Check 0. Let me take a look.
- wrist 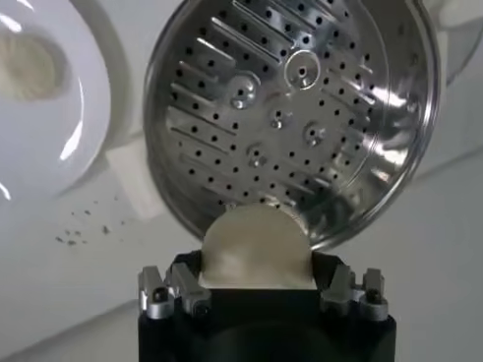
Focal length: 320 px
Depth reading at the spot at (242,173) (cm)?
39 cm
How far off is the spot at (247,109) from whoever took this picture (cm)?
36 cm
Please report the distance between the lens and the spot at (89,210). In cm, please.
50 cm
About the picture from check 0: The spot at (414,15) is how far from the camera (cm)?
29 cm
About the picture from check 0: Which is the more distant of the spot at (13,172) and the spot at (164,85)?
the spot at (13,172)
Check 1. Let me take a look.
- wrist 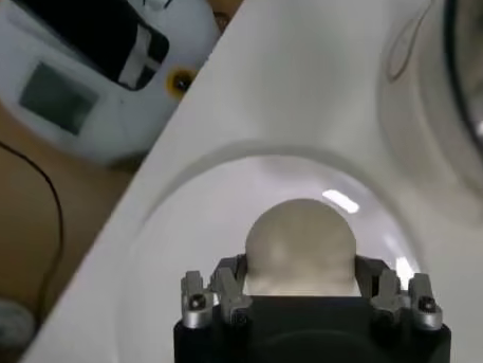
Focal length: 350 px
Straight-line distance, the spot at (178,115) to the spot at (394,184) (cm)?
26 cm
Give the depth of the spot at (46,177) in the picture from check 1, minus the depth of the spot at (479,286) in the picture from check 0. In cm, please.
68 cm
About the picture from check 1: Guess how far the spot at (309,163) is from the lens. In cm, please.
36 cm
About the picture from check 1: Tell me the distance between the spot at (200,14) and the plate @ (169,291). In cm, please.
81 cm
